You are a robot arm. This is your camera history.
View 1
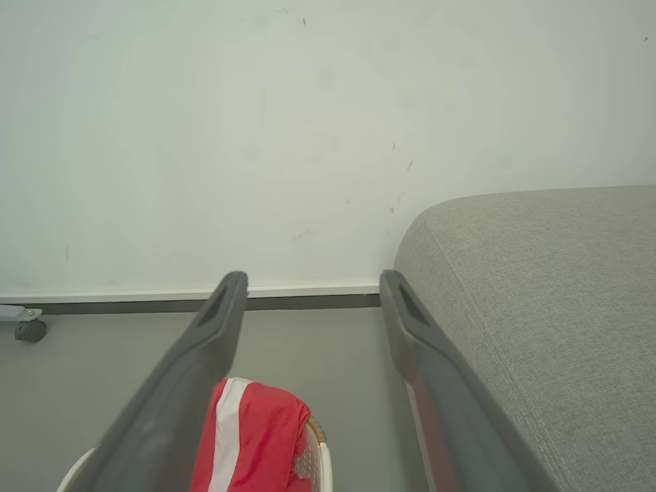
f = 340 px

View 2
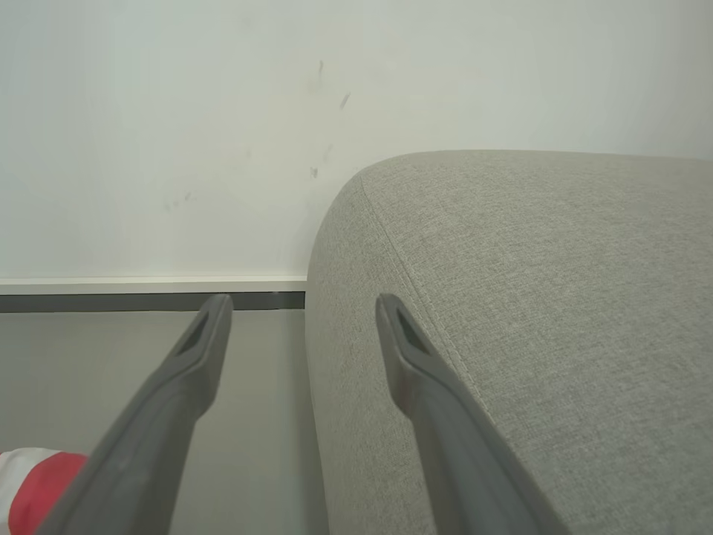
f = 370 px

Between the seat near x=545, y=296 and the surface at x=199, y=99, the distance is 42.6 cm.
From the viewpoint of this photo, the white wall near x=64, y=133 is 40.6 cm away.
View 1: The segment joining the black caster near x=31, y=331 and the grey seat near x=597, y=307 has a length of 107.2 cm.
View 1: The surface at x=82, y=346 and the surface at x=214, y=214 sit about 46.6 cm from each other.
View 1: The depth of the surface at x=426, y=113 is 60.1 cm.
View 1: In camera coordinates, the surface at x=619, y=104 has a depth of 57.4 cm.
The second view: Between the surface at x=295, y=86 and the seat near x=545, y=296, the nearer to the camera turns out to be the seat near x=545, y=296.
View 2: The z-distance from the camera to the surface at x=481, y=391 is 15.4 cm.
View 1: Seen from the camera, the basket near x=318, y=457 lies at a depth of 38.5 cm.
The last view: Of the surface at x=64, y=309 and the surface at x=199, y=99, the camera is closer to the surface at x=199, y=99.
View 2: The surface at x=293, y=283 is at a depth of 58.1 cm.
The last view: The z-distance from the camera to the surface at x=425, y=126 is 49.4 cm.
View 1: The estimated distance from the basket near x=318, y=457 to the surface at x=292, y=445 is 4.0 cm.
